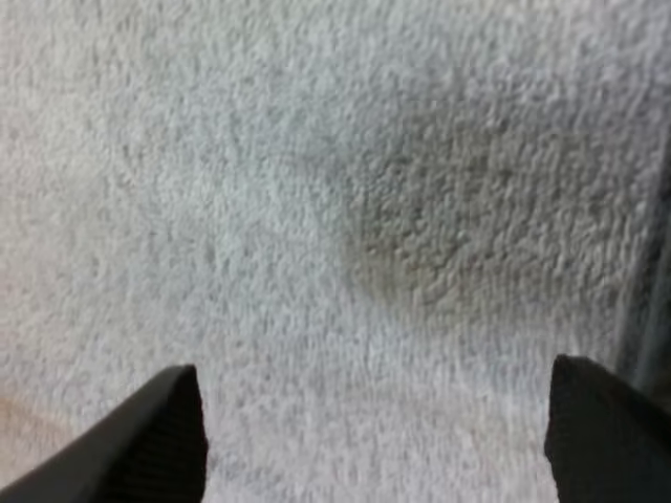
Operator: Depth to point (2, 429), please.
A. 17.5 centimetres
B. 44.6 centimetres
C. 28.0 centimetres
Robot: C
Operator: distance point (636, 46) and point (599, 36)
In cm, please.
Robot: 0.7 centimetres
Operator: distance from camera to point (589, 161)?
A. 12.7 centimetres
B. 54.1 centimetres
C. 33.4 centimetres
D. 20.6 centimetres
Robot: A
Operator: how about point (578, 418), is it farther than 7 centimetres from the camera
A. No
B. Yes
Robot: B
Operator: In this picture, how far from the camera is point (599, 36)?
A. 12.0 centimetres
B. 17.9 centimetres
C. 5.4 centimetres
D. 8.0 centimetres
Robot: A
